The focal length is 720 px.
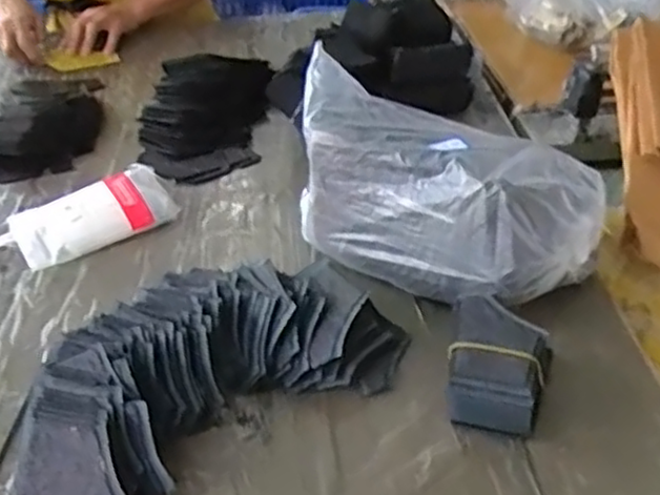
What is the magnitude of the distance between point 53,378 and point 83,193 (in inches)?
12.16

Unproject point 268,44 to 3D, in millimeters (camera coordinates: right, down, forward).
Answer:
(-98, -323, 1149)

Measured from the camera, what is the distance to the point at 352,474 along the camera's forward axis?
0.555m

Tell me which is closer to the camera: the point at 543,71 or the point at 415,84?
the point at 415,84

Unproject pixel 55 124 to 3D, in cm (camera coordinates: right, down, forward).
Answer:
(-36.0, -16.1, 94.1)

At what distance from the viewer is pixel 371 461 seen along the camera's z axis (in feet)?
1.849

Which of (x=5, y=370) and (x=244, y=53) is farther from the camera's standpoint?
(x=244, y=53)

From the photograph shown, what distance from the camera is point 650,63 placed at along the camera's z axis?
0.784 m

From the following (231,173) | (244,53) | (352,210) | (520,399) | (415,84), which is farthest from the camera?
(244,53)

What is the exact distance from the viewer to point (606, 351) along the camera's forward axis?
2.110ft

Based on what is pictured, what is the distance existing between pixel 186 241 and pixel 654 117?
1.674ft

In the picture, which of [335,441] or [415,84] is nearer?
[335,441]

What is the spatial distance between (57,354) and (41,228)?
248 mm

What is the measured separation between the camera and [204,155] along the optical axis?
2.998ft

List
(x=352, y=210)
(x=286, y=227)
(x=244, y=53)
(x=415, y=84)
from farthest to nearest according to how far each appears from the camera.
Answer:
1. (x=244, y=53)
2. (x=415, y=84)
3. (x=286, y=227)
4. (x=352, y=210)

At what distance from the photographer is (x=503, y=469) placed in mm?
553

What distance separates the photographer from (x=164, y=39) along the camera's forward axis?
1.162 metres

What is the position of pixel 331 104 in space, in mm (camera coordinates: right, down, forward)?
(2, -140, 710)

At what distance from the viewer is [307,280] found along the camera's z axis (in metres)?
0.671

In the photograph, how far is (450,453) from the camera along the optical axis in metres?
0.564

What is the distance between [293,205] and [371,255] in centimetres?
16.6

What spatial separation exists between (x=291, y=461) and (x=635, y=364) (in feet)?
1.011

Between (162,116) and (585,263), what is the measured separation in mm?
581
